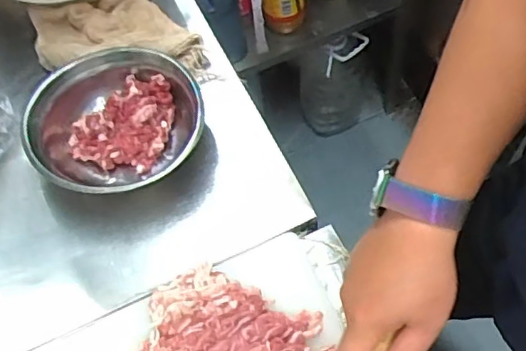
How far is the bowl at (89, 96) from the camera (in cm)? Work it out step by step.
Edges: (21, 120), (205, 121)
Physical size ≈ 19.5 cm
Size in pixels = √((205 − 21)² + (121 − 120)²) = 184 px
Focal length ≈ 550 px
Distance = focal length × physical size / size in pixels = 550 × 19.5 / 184 = 58.3 cm
